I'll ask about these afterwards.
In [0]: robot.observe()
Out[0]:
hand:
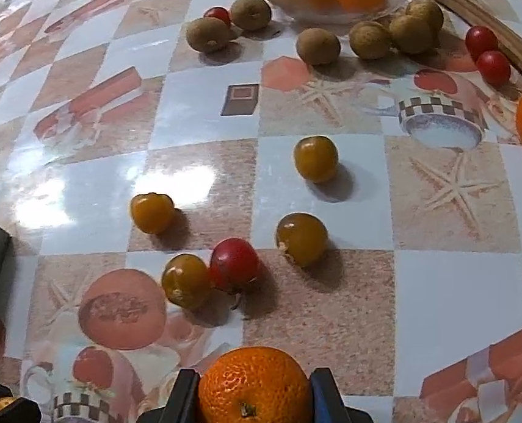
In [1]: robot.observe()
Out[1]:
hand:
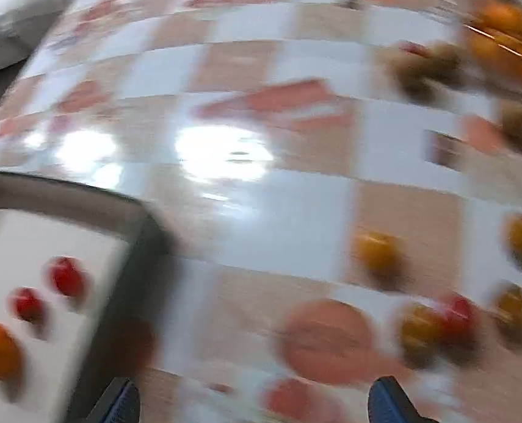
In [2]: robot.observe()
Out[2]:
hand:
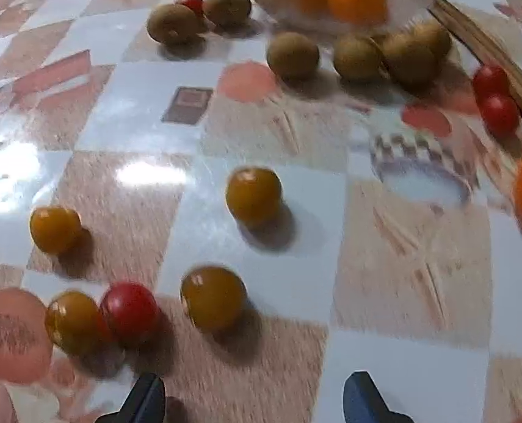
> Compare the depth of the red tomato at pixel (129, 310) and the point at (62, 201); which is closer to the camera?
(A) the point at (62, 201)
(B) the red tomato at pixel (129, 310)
B
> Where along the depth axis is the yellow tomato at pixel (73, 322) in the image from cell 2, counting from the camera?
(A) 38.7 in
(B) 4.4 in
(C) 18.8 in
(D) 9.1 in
B
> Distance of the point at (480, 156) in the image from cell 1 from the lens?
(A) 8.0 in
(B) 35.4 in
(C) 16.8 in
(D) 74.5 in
A
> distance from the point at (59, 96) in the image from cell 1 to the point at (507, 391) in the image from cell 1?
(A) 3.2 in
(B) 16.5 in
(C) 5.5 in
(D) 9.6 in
B
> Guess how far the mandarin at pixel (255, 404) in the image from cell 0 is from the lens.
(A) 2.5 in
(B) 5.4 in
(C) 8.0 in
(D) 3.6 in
D
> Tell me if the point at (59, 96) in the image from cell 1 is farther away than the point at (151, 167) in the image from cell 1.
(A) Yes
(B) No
A
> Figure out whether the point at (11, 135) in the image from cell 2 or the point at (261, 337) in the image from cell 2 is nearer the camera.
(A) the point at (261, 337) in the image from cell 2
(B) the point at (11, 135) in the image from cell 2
A
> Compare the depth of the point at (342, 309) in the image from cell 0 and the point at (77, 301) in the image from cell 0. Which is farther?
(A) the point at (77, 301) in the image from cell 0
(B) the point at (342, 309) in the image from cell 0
A
